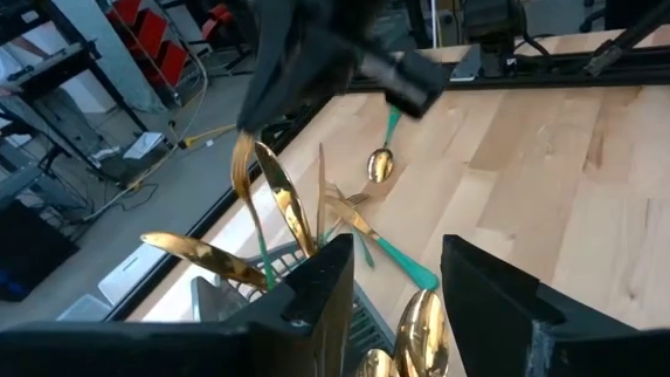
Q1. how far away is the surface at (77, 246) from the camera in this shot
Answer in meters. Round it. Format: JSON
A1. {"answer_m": 2.75}

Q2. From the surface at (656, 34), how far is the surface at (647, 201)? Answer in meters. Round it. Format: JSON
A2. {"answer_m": 0.36}

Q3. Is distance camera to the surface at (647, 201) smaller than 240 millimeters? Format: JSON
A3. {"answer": false}

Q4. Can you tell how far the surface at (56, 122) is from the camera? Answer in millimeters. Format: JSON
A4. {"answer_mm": 3158}

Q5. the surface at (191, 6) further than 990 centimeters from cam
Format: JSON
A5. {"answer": false}

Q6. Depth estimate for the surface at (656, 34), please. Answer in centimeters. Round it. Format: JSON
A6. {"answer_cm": 57}

